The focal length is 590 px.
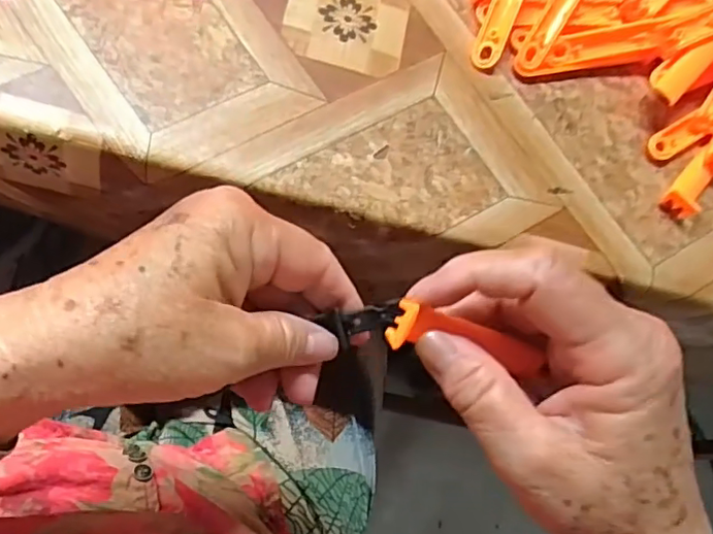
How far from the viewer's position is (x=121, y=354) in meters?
0.169

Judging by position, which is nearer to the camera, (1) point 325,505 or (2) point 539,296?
(2) point 539,296

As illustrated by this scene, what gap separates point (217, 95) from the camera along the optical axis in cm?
29.9

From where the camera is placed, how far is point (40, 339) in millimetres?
162

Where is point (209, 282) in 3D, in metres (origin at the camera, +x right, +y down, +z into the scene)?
(-0.048, 0.005, 0.189)

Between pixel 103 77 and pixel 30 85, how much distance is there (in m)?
0.034

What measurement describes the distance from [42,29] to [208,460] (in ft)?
0.876

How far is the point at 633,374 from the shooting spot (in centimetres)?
20.3

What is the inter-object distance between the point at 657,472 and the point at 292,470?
237 mm

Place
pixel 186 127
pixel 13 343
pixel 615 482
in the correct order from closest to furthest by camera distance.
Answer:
1. pixel 13 343
2. pixel 615 482
3. pixel 186 127

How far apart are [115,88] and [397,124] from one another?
0.463 feet

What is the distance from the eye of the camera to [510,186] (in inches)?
13.43

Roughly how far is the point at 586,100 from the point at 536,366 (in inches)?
7.34

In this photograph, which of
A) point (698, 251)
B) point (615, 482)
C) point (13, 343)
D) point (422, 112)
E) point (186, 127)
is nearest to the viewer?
point (13, 343)

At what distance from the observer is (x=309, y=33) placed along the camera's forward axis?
0.327 meters

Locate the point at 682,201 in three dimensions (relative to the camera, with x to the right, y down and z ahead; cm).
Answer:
(16.8, -3.0, 36.8)

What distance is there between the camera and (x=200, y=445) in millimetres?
387

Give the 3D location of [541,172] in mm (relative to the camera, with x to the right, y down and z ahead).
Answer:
(92, -46, 352)

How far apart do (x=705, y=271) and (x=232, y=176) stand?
0.860 ft

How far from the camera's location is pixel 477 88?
353 millimetres

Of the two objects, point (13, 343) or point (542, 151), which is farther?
point (542, 151)

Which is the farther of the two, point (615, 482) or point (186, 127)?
point (186, 127)

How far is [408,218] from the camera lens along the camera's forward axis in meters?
0.312
